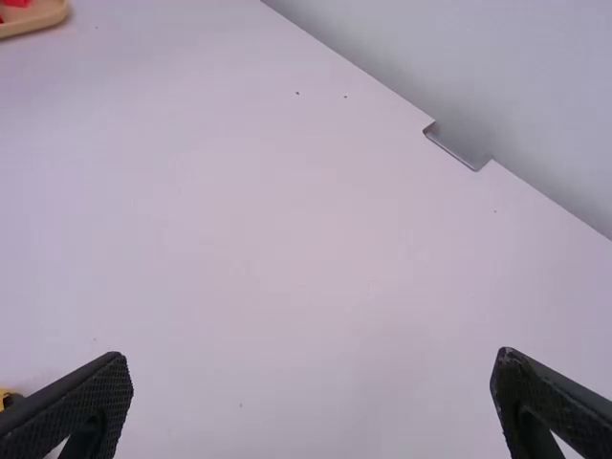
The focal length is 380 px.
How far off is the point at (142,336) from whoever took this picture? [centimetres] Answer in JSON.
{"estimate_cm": 21.7}
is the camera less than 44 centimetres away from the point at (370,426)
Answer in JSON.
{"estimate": true}
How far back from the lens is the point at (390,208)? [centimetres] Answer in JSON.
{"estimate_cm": 30.1}
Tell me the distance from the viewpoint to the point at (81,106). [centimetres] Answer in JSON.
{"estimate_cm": 31.3}
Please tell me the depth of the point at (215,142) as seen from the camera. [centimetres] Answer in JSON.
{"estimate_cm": 31.3}
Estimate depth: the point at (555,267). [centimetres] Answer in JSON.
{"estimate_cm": 29.3}
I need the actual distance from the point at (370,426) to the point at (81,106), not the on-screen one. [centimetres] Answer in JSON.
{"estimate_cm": 32.9}
